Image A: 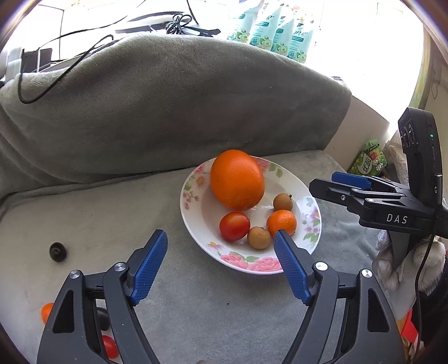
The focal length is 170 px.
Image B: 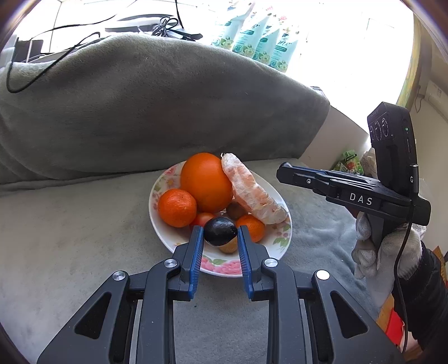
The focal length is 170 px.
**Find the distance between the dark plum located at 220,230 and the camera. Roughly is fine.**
5 inches.

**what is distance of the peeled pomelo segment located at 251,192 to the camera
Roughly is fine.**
7 inches.

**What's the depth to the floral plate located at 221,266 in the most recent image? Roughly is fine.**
6 inches.

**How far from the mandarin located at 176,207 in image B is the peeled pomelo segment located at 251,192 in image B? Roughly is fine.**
3 inches.

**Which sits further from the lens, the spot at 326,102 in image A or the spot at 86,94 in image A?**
The spot at 326,102 in image A.

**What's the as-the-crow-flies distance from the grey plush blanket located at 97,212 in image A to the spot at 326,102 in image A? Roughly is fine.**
18 inches.

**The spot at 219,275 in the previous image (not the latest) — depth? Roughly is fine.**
6 inches.

